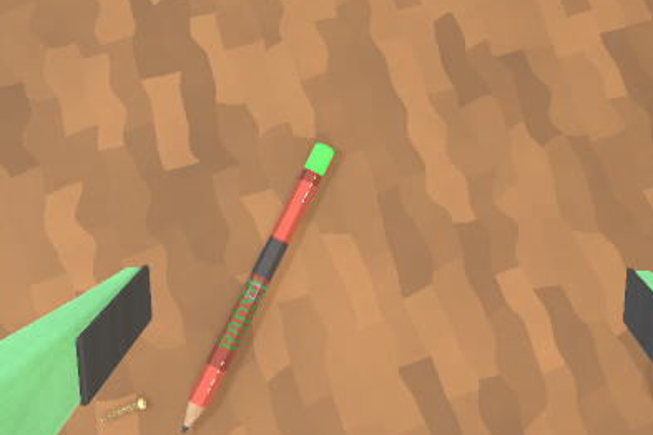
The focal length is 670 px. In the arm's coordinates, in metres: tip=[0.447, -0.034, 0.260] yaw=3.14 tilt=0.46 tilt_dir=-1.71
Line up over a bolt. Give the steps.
Bolt: pixel (125, 410)
Going straight down, the gripper lands at: (360, 301)
Error right in the picture ≈ -0.107 m
Error up in the picture ≈ -0.048 m
Picture right, in the arm's axes = (cos(yaw), sin(yaw)) = (cos(3.14), sin(3.14)) = (-1.000, 0.002)
Picture up, in the arm's axes = (-sin(yaw), cos(yaw)) = (-0.002, -1.000)
Move = error right × picture right + error up × picture up = -0.107 × (-1.000, 0.002) + (-0.048) × (-0.002, -1.000) = (0.107, 0.048) m
Target = tip + move = (0.447, -0.034) + (0.107, 0.048) = (0.554, 0.014) m
Length of the move = √(0.107² + 0.048²) = 0.117 m
Lined up to begin with (within 0.02 m)? 0.117 ≥ 0.02, so no
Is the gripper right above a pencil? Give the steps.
Pencil: pixel (256, 284)
Going straight down, the gripper lands at: (360, 301)
Error right in the picture ≈ -0.050 m
Error up in the picture ≈ 0.008 m
Picture right, in the arm's axes = (cos(yaw), sin(yaw)) = (cos(3.14), sin(3.14)) = (-1.000, 0.002)
Picture up, in the arm's axes = (-sin(yaw), cos(yaw)) = (-0.002, -1.000)
Move = error right × picture right + error up × picture up = -0.050 × (-1.000, 0.002) + 0.008 × (-0.002, -1.000) = (0.050, -0.008) m
Target = tip + move = (0.447, -0.034) + (0.050, -0.008) = (0.497, -0.042) m
Length of the move = √(0.050² + (-0.008)²) = 0.051 m
Lined up (within 0.02 m)? 0.051 ≥ 0.02, so no
